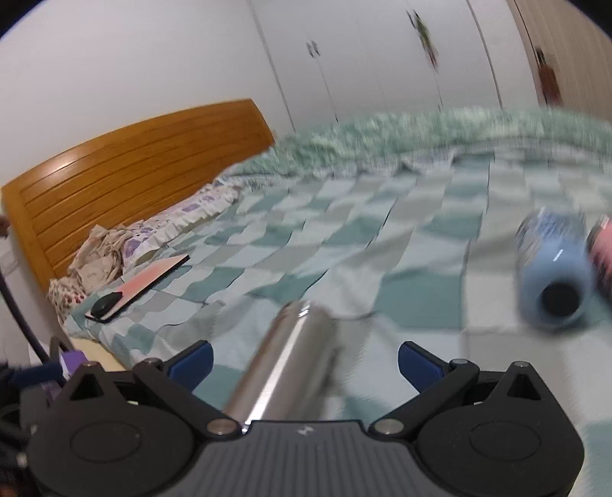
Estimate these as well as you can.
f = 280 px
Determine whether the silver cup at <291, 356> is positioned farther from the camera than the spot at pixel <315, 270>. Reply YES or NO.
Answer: NO
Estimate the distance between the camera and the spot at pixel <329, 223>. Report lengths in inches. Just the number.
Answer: 23.8
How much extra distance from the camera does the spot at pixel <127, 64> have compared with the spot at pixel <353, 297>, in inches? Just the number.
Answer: 28.8
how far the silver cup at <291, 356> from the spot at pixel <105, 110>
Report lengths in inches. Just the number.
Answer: 65.5
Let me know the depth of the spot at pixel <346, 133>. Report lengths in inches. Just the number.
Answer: 43.4
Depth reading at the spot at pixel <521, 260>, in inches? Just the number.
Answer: 8.9
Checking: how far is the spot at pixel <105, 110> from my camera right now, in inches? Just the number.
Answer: 41.1
